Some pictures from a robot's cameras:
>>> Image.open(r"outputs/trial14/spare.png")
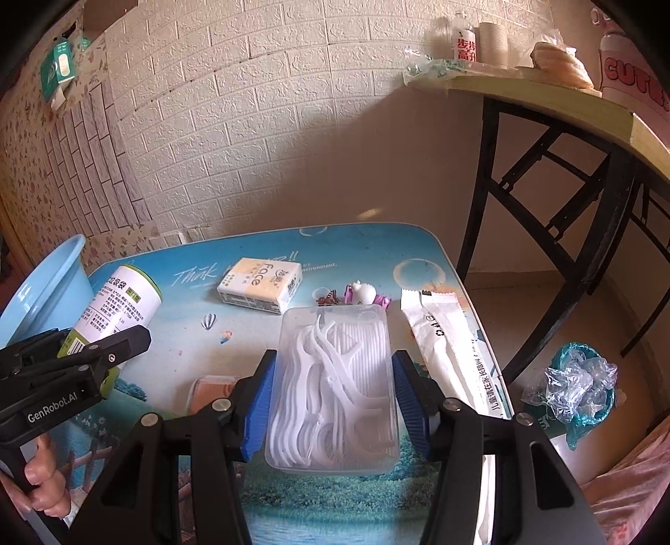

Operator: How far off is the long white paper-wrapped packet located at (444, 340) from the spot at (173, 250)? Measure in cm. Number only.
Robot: 35.7
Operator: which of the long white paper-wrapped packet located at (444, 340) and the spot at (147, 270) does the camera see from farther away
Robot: spot at (147, 270)
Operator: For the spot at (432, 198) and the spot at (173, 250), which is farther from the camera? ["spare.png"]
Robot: spot at (432, 198)
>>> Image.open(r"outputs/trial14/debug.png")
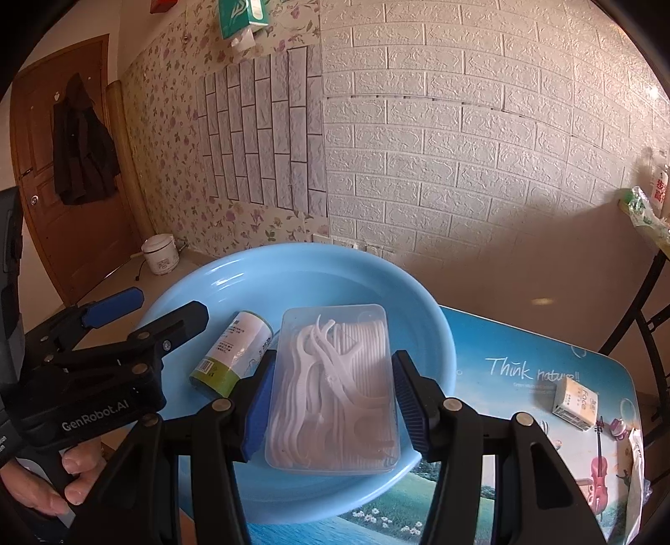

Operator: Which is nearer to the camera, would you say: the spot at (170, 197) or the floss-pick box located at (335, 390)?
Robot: floss-pick box located at (335, 390)
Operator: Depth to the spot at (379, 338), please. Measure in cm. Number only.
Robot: 11.9
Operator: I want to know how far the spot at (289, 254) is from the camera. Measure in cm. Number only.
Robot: 27.2
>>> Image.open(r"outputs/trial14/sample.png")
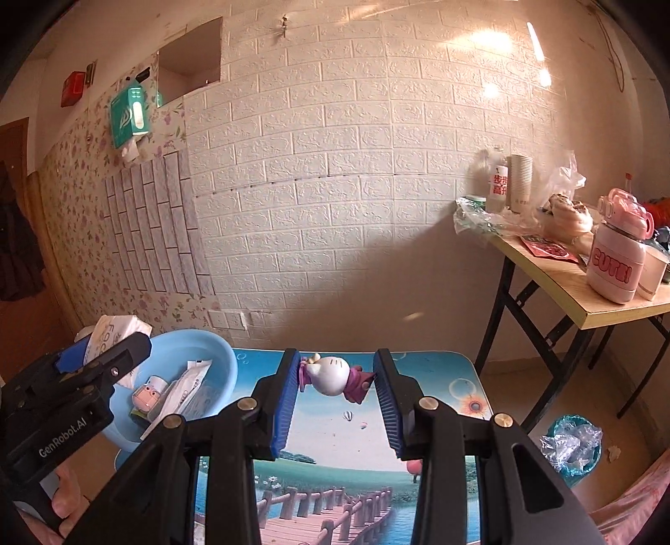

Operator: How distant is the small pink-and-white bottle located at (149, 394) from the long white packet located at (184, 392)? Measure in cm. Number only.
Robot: 6.6
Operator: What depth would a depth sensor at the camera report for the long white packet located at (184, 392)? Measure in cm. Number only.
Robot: 30.9
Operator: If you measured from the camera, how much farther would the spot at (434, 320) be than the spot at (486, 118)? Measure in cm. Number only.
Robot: 35.1
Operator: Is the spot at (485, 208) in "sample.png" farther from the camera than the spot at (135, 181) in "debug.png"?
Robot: No.
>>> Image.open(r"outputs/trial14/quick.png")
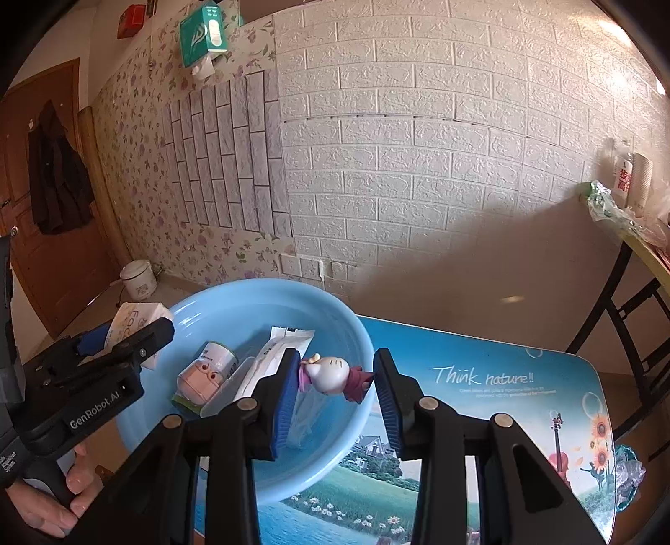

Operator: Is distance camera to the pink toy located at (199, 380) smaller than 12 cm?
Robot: No.
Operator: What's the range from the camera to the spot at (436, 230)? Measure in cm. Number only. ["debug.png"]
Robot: 69.2
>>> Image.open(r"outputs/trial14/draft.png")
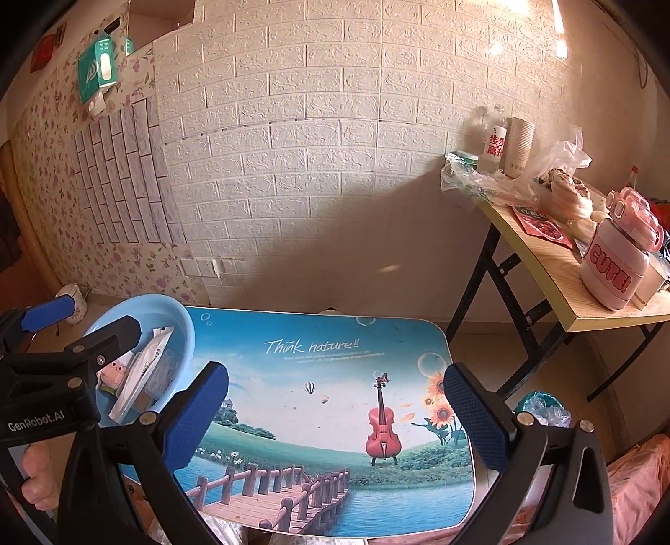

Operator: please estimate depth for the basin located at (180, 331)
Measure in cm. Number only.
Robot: 32.3
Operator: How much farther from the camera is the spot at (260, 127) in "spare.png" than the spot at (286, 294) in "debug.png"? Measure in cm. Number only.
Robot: 27.9
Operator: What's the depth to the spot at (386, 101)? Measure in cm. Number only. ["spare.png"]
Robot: 51.0
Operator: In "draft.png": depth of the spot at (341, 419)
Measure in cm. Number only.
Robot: 30.2
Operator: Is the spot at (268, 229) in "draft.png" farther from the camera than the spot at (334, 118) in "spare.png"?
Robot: Yes.
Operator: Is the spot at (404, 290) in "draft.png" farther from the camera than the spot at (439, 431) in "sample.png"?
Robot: Yes.
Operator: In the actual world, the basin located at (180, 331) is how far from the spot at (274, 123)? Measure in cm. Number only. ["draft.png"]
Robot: 58.9
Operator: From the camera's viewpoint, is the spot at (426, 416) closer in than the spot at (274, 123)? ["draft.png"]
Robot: Yes.
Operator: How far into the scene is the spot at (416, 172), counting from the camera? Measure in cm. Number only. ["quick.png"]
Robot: 60.8
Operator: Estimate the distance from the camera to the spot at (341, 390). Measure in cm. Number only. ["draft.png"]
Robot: 33.6
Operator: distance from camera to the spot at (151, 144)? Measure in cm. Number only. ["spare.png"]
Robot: 54.8
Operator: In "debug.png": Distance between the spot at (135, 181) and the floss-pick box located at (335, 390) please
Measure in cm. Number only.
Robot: 215.4
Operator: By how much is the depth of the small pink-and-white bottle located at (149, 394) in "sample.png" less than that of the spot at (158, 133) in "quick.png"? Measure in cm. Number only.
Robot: 52.4
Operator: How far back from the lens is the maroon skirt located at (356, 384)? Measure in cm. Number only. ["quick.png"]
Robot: 11.2
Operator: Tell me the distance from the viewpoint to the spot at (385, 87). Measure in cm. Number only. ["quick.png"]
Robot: 49.6
